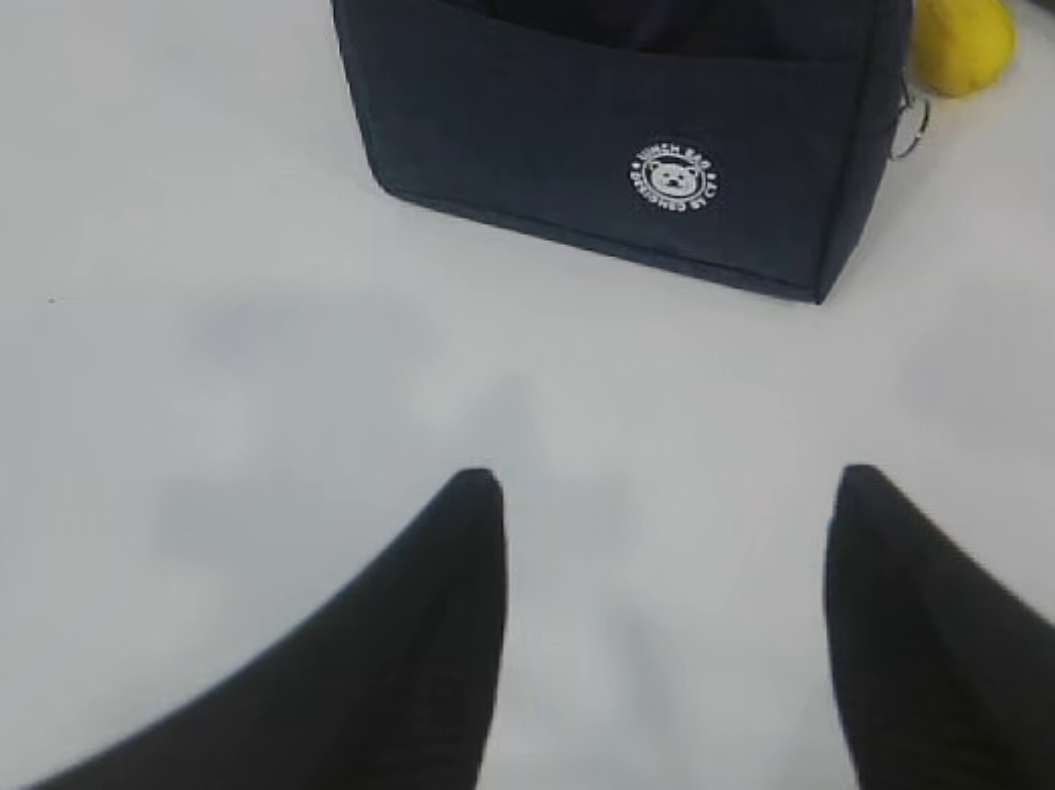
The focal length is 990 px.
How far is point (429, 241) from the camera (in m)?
0.457
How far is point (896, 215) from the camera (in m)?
0.461
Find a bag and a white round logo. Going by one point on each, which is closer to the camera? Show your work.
Bag: pixel (621, 37), depth ≈ 35.2 cm
White round logo: pixel (676, 178), depth ≈ 39.1 cm
Depths: 35.2 < 39.1
Closer to the camera: bag
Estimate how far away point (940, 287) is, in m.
0.435
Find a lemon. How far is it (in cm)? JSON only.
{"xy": [963, 35], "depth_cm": 48.6}
